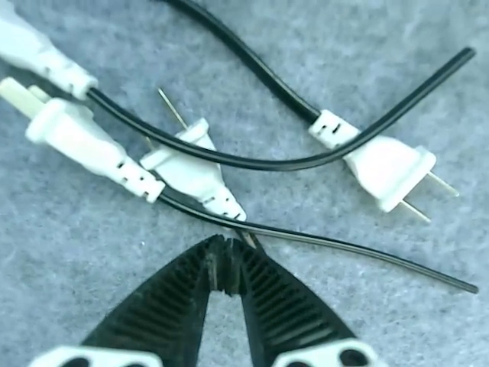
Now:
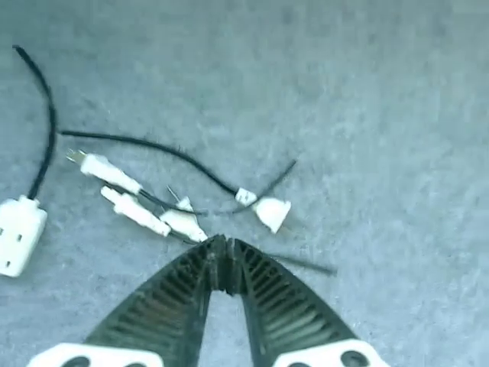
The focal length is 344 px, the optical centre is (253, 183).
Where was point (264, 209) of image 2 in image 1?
[371, 160]
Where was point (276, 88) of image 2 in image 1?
out of view
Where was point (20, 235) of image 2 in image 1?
out of view
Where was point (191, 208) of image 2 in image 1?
[211, 144]
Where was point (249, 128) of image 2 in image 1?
out of view
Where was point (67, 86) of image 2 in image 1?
out of view
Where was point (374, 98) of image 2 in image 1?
out of view
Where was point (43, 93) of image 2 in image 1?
out of view
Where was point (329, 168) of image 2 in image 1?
out of view
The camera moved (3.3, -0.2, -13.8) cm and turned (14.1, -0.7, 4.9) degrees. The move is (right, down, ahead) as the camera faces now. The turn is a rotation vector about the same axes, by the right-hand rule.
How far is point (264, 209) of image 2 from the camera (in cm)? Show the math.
In image 1: (371, 160)
Lens distortion: small
With the camera's turn undone = (371, 160) rotated by (-14.1, 0.7, -4.9) degrees = (378, 235)
Parallax in x = 378 - 264 = 114 px
Pixels from centre = 378 - 253 = 125 px
Depth = (focal length * move right - pixels from centre * move ahead) / parallax = (344 * 3.3 - 125 * (-13.8)) / 114 = (1135.2 - (-1725)) / 114 = 2860.2 / 114 = 25.1 cm
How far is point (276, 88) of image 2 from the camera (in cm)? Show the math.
In image 1: out of view, so can't triangulate
Depth by eye ≈ 24.9 cm
